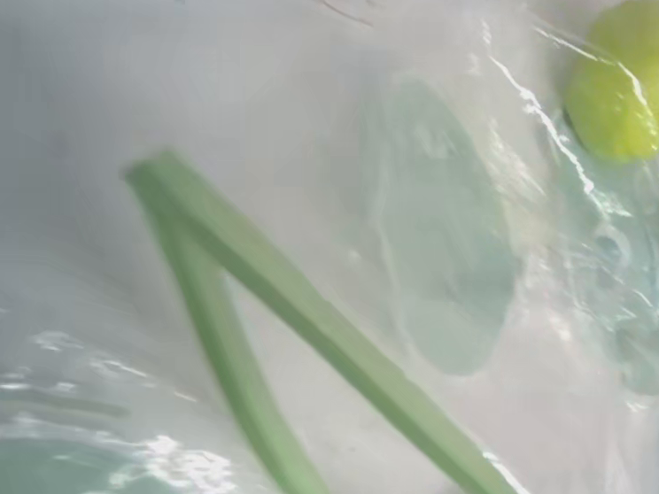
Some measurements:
Q1. How much farther into the scene does the point at [634, 19] lie than the point at [166, 256]? (Unit: mm) Reply in plain English.
A1. I'd say 101 mm.

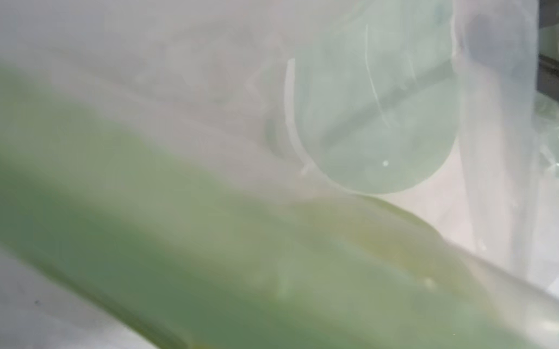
Q2. How much farther into the scene does the point at [306, 117] lie than the point at [82, 9]? (Unit: mm) Reply in plain English.
A2. I'd say 26 mm.

